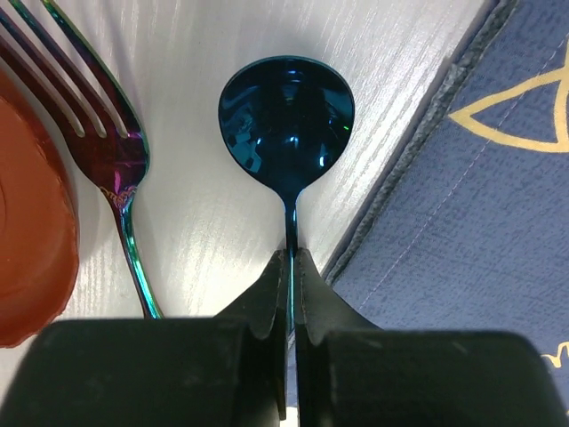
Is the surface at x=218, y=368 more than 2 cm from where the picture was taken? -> Yes.
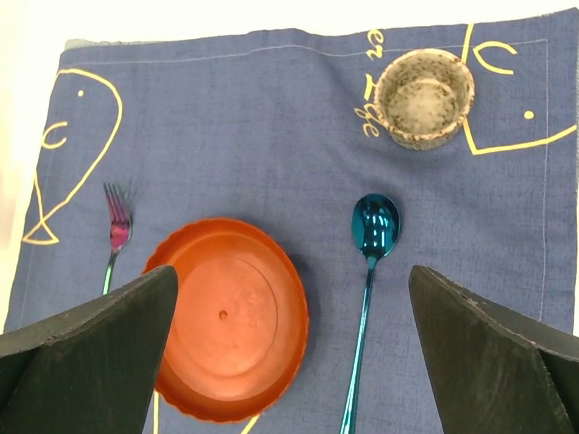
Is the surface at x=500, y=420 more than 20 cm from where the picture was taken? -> No.
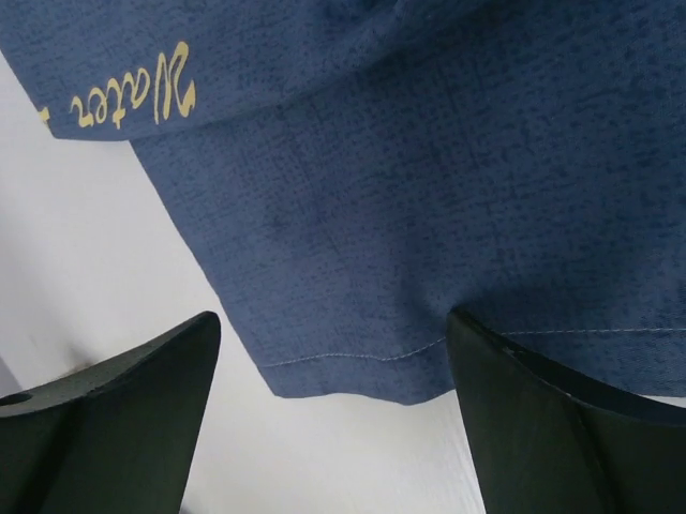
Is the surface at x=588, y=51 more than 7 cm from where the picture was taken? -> Yes.
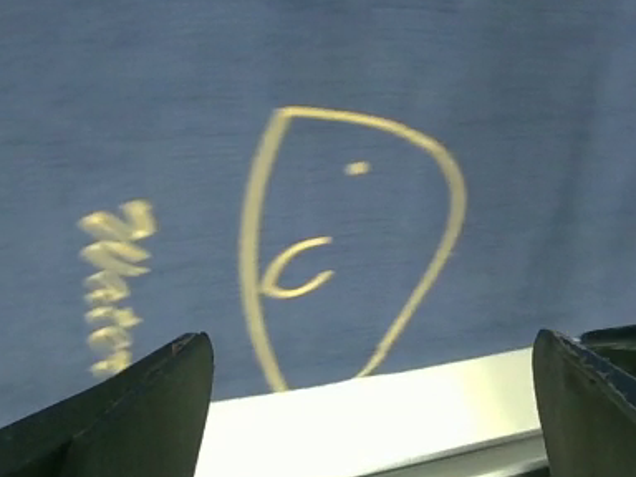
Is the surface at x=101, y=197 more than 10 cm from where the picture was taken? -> Yes.
